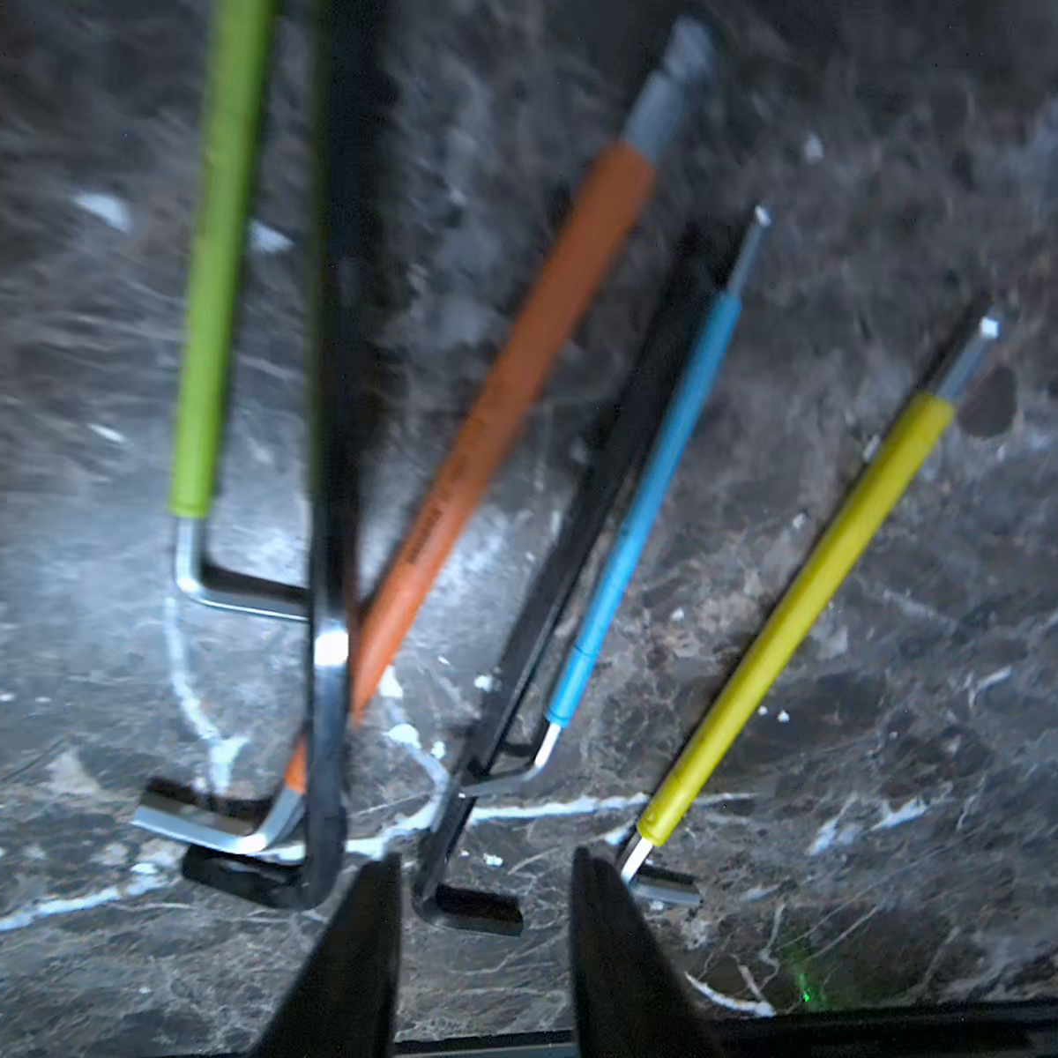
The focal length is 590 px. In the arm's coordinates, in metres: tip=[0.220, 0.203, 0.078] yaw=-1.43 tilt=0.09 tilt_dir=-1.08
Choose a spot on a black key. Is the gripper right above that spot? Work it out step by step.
Black key: pixel (592, 514)
Going straight down, the gripper lands at: (461, 633)
Offset right in the image ≈ 0.031 m
Offset up in the image ≈ 0.033 m
Image right, in the arm's axes = (cos(yaw), sin(yaw)) = (cos(-1.43), sin(-1.43)) = (0.140, -0.990)
Image up, in the arm's axes = (-sin(yaw), cos(yaw)) = (0.990, 0.140)
Move = offset right · image right + offset up · image up = 0.031 · (0.140, -0.990) + 0.033 · (0.990, 0.140) = (0.037, -0.026) m
Target = tip + move = (0.220, 0.203) + (0.037, -0.026) = (0.257, 0.177) m
Length of the move = √(0.037² + (-0.026)²) = 0.045 m
Lined up (within 0.02 m)? 0.045 ≥ 0.02, so no
